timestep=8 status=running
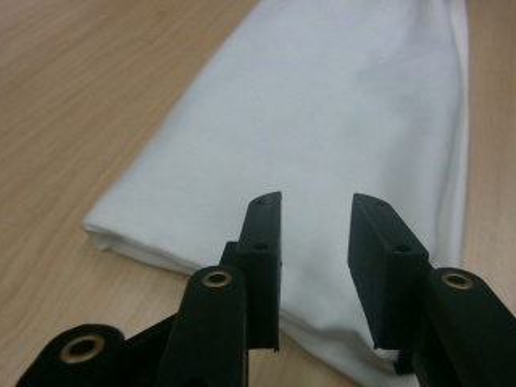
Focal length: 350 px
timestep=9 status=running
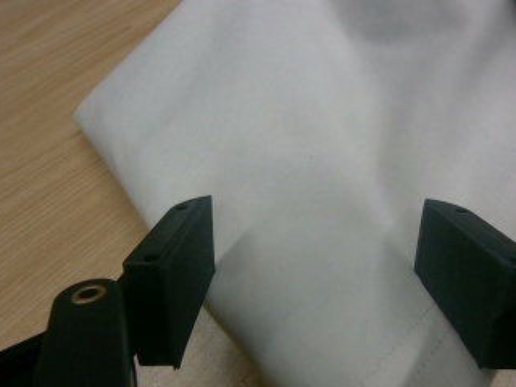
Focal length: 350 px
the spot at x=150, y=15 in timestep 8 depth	14.3 in.
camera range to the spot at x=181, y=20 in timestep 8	13.7 in.
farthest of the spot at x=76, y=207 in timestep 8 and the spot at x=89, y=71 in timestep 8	The spot at x=89, y=71 in timestep 8.
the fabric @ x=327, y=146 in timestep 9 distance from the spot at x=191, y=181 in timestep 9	1.9 in.
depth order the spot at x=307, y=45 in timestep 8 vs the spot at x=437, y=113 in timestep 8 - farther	The spot at x=307, y=45 in timestep 8.
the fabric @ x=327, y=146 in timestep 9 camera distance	4.7 in.
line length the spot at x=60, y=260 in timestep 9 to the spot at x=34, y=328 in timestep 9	1.0 in.
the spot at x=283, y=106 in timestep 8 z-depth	8.0 in.
